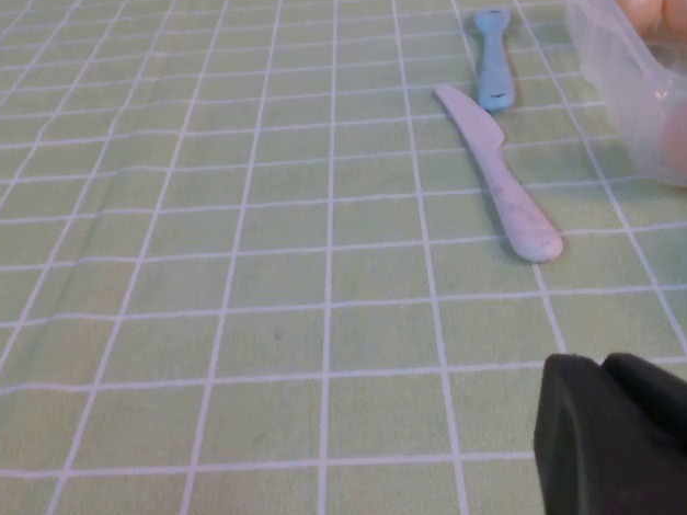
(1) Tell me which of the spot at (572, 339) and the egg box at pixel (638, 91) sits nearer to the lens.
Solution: The spot at (572, 339)
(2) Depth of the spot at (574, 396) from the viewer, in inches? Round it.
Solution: 4 in
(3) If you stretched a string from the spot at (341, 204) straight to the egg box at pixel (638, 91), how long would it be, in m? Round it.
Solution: 0.15 m
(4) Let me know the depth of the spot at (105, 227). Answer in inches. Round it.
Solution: 14 in
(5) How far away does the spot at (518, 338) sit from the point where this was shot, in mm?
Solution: 272 mm
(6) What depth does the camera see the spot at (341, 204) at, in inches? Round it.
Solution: 14 in
